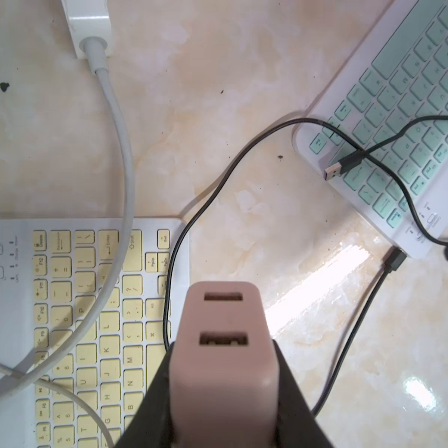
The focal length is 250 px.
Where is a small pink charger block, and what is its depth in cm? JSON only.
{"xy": [224, 361], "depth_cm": 5.9}
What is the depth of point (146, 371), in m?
0.194
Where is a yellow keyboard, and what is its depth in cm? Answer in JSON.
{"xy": [45, 260], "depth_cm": 18.3}
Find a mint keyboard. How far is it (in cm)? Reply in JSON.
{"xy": [445, 59], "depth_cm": 21.3}
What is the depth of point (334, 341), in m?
0.214
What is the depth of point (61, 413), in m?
0.188
